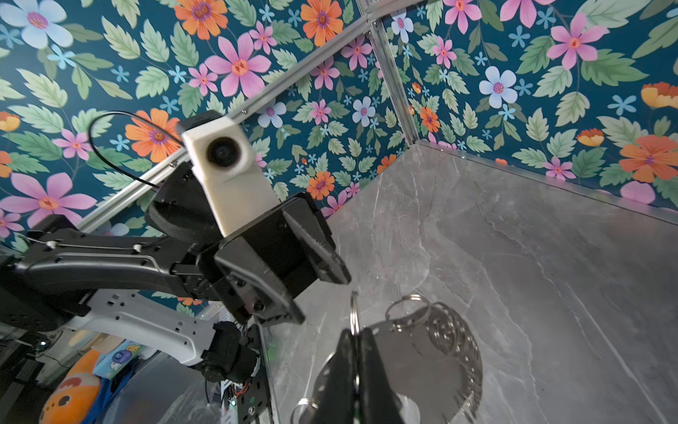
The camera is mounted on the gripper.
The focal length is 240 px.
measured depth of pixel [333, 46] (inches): 26.0
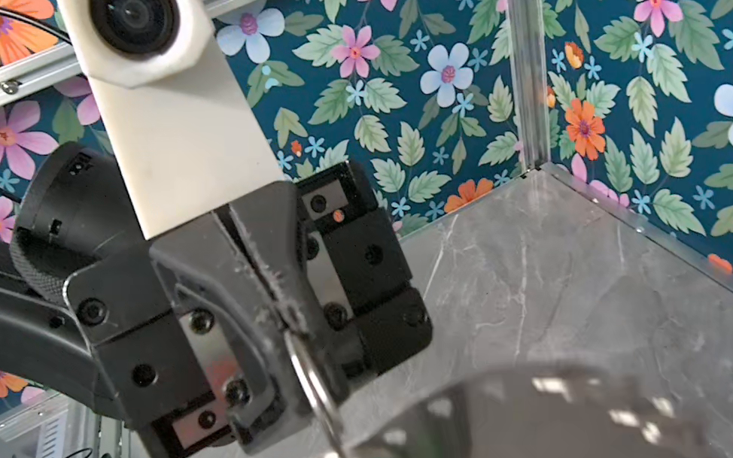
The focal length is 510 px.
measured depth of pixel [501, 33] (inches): 31.0
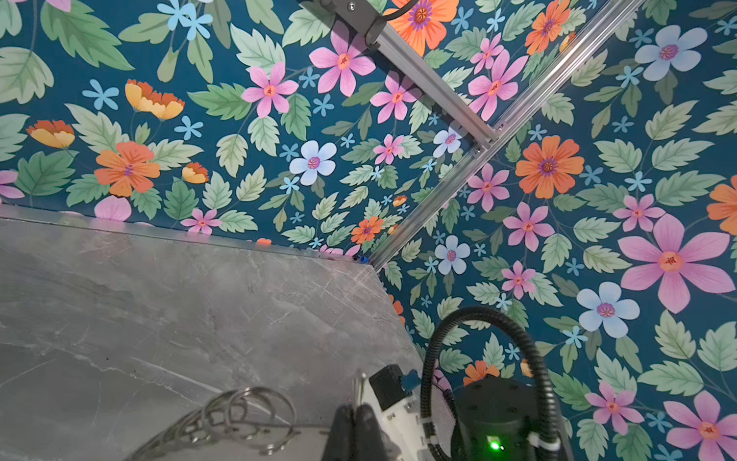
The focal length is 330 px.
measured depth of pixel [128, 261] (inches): 16.6
